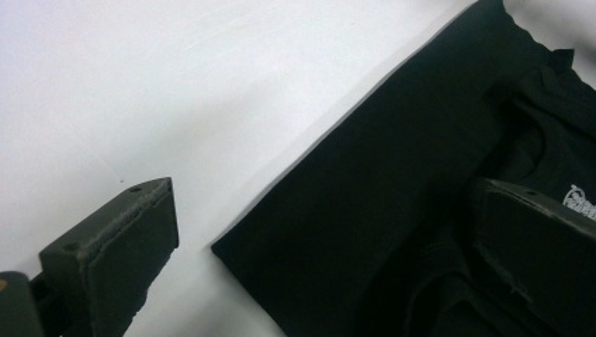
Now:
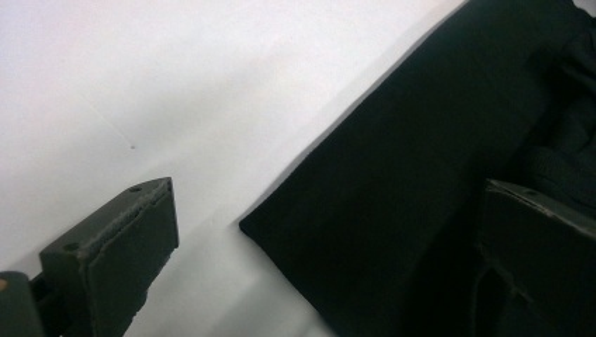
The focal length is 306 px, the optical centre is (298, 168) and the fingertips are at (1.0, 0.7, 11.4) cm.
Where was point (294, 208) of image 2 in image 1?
[259, 233]
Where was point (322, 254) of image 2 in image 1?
[283, 274]
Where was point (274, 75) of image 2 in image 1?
[249, 114]
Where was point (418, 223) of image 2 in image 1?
[372, 246]
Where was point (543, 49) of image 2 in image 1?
[499, 84]
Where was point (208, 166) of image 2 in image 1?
[187, 196]
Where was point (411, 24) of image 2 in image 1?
[376, 64]
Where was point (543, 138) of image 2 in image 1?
[495, 165]
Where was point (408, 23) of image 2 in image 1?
[374, 63]
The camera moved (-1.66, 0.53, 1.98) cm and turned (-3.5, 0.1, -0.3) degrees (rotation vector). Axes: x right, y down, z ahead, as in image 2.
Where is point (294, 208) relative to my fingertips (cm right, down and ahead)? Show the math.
Same point in image 1: (259, 233)
Lens distortion: small
With the camera's turn undone = (259, 233) rotated by (3.5, -0.1, 0.3) degrees = (259, 213)
Parallax in x = 259 - 294 = -35 px
Pixels from centre = 259 - 298 = -39 px
Depth = (focal length · move right - pixels from centre · move ahead) / parallax = (306 · (-1.66) - (-39) · 1.98) / (-35) = (-507.96 - (-77.22)) / (-35) = -430.74 / (-35) = 12.3 cm
Right of the camera = (x - centre x) · depth / focal length = (294 - 298) · 12.3 / 306 = -0.2 cm
Down from the camera = (y - centre y) · depth / focal length = (208 - 168) · 12.3 / 306 = 1.6 cm
From the fingertips = (right, down, depth) - fingertips = (-0.2, 1.6, 12.3) - (1.0, 0.7, 11.4) = (-1.2, 0.9, 0.9) cm
Would the fingertips close on that exact spot? maybe
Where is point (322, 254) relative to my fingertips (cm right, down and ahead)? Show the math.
Same point in image 1: (283, 274)
Lens distortion: small
With the camera's turn undone = (283, 274) rotated by (3.5, -0.1, 0.3) degrees = (282, 253)
Parallax in x = 282 - 322 = -40 px
Pixels from centre = 282 - 298 = -16 px
Depth = (focal length · move right - pixels from centre · move ahead) / parallax = (306 · (-1.66) - (-16) · 1.98) / (-40) = (-507.96 - (-31.68)) / (-40) = -476.28 / (-40) = 11.9 cm
Right of the camera = (x - centre x) · depth / focal length = (322 - 298) · 11.9 / 306 = 0.9 cm
Down from the camera = (y - centre y) · depth / focal length = (254 - 168) · 11.9 / 306 = 3.3 cm
From the fingertips = (right, down, depth) - fingertips = (0.9, 3.3, 11.9) - (1.0, 0.7, 11.4) = (-0.1, 2.6, 0.5) cm
Would the fingertips close on that exact spot? no
